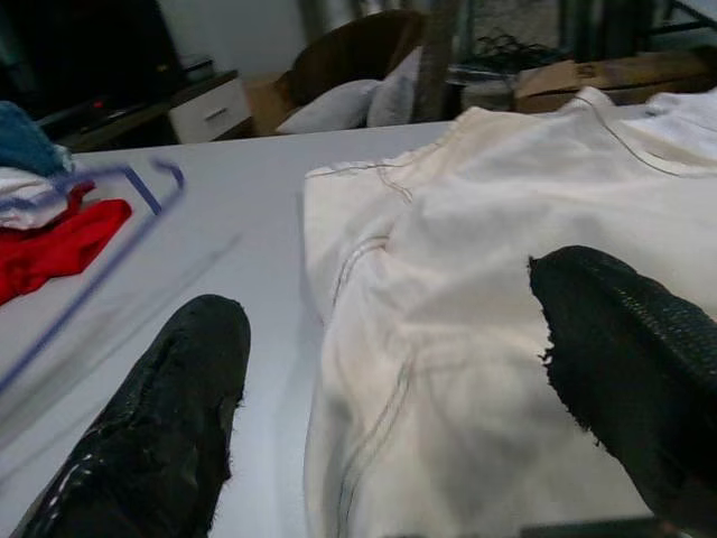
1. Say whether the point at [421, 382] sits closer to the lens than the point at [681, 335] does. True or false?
False
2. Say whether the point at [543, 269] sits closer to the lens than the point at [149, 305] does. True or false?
True
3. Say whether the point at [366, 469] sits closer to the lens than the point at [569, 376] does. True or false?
False
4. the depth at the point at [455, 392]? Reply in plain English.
Roughly 21.0 cm.
